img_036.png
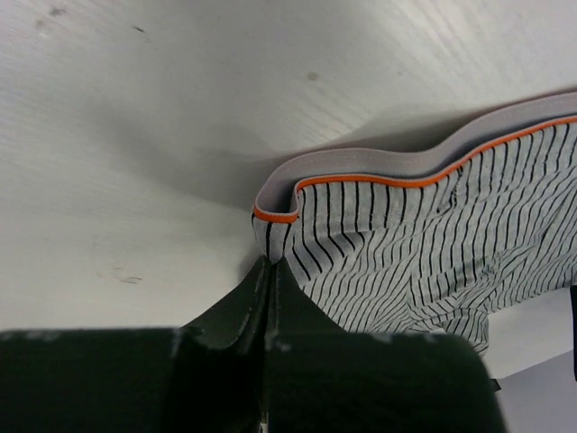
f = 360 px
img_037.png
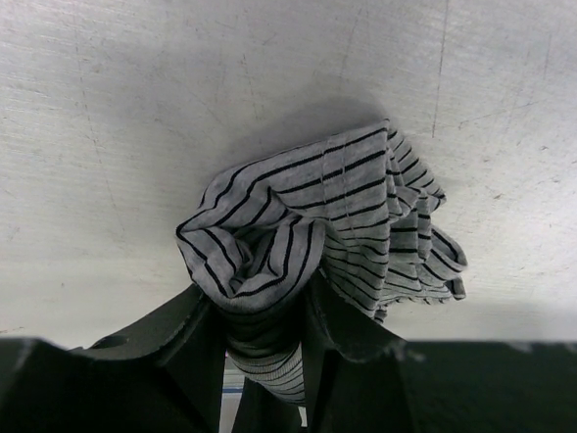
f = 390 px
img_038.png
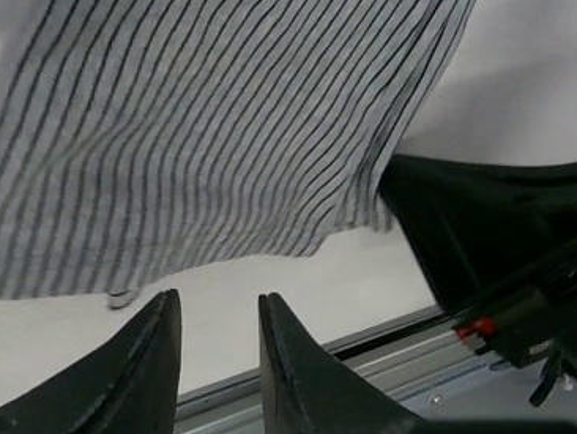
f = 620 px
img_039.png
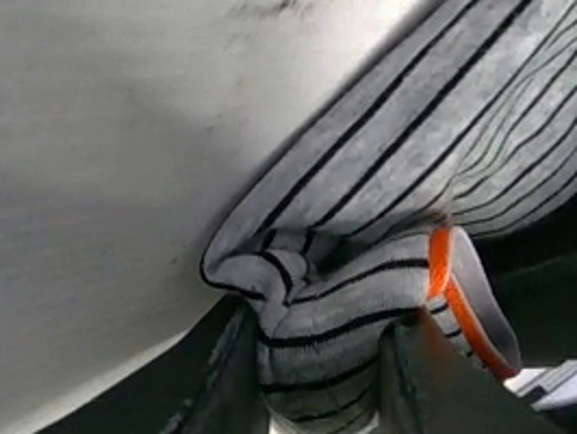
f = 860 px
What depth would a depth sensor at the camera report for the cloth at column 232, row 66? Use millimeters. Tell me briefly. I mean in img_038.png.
Approximately 239 millimeters.

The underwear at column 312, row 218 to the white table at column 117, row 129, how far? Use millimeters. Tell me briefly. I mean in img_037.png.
approx 59 millimeters

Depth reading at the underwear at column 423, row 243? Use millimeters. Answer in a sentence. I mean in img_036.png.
The camera is 202 millimeters from the underwear at column 423, row 243.

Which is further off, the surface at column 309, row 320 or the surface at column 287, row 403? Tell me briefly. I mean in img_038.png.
My answer is the surface at column 309, row 320.

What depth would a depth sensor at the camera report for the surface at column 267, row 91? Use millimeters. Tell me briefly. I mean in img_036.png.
It's about 117 millimeters away.

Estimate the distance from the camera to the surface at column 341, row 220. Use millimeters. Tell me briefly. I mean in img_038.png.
321 millimeters or so.

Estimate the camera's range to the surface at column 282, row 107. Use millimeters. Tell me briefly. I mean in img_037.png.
101 millimeters, roughly.

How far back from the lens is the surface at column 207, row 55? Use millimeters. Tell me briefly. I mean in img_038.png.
Maybe 232 millimeters.

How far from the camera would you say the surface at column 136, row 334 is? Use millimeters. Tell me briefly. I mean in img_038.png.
It's 111 millimeters away.

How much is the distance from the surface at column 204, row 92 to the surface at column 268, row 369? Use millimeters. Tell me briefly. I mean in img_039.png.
Roughly 49 millimeters in a straight line.

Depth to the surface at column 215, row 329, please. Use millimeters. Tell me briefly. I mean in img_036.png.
Roughly 74 millimeters.

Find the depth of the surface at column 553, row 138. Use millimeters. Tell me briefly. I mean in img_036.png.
158 millimeters, roughly.

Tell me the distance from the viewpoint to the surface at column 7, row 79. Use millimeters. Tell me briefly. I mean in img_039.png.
Approximately 81 millimeters.

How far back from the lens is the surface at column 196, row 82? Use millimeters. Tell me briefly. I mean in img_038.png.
That's 236 millimeters.

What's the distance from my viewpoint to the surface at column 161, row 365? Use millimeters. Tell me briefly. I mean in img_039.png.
102 millimeters, roughly.

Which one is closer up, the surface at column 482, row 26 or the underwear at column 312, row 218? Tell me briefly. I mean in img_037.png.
The closer one is the surface at column 482, row 26.

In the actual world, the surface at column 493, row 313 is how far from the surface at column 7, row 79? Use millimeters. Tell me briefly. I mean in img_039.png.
I get 93 millimeters.

